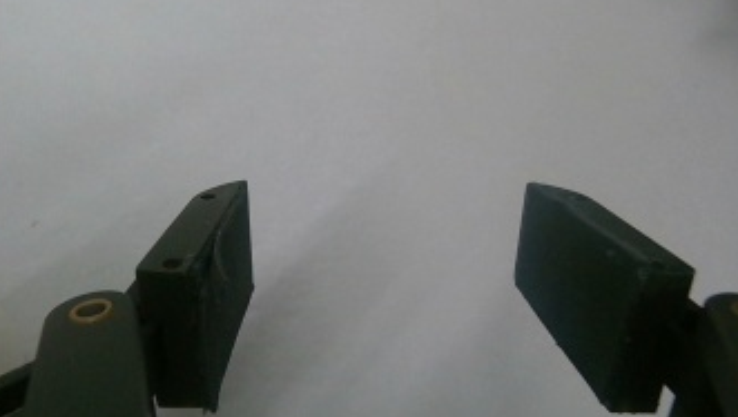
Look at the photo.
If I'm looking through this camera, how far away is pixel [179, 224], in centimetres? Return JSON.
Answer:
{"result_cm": 8.1}
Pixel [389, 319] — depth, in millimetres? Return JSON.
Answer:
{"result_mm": 142}
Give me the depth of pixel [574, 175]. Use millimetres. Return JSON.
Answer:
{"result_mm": 191}
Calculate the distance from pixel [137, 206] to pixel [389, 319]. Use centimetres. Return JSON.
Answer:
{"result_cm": 8.0}
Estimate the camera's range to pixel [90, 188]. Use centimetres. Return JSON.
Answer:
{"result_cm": 13.4}
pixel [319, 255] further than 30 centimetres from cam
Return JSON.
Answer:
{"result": false}
